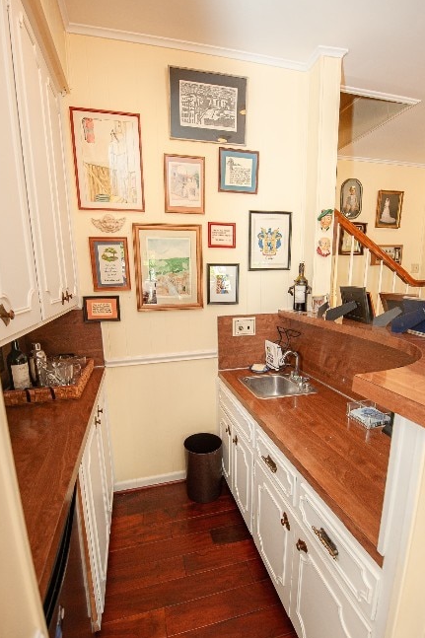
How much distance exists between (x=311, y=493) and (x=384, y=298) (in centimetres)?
115

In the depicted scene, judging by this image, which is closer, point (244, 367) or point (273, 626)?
point (273, 626)

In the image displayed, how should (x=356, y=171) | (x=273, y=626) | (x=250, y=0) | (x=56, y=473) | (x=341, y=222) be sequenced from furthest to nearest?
(x=356, y=171), (x=341, y=222), (x=250, y=0), (x=273, y=626), (x=56, y=473)

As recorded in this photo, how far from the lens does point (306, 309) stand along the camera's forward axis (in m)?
2.12

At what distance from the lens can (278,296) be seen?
2.28 m

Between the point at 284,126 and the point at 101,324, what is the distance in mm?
1797

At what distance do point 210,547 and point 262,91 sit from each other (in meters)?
2.83

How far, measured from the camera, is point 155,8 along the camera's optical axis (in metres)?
1.62

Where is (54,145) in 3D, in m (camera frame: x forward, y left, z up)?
(1.51, 0.76, 0.83)

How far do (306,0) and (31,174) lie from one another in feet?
5.11

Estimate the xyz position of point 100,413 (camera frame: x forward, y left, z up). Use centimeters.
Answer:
(169, 64, -54)

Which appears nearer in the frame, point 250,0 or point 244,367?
point 250,0

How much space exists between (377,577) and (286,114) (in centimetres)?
243

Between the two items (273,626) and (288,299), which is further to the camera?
(288,299)

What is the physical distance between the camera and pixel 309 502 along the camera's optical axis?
104cm

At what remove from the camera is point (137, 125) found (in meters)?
1.88

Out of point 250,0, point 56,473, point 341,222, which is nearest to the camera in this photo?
point 56,473

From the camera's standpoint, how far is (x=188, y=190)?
1998mm

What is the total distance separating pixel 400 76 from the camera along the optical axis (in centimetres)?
217

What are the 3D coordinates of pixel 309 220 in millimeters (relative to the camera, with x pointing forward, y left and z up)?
(2113, -657, 660)

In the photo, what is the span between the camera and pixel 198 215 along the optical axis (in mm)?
2043

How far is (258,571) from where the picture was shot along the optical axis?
1.54m

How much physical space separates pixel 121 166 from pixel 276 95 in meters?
1.12
